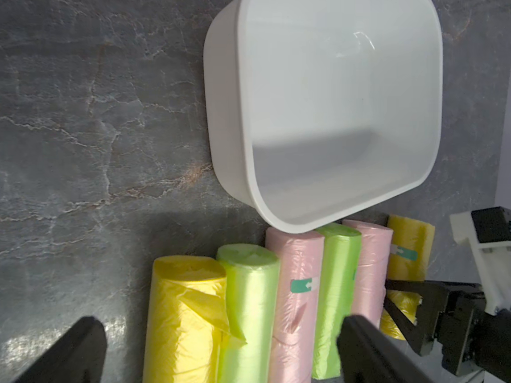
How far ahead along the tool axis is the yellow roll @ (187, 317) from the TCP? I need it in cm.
About 6.3 centimeters
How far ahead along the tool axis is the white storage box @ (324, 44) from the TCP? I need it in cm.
About 24.7 centimeters
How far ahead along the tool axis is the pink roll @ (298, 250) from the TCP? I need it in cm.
About 12.3 centimeters
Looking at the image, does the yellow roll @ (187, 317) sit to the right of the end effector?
No
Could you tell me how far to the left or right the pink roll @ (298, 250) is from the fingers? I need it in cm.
6.5 centimeters to the right
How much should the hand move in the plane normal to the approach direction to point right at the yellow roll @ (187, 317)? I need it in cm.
1.7 centimeters to the left, then 7.5 centimeters down
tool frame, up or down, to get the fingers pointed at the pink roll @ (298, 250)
Down
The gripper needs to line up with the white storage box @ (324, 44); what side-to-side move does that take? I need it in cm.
10.6 centimeters to the right
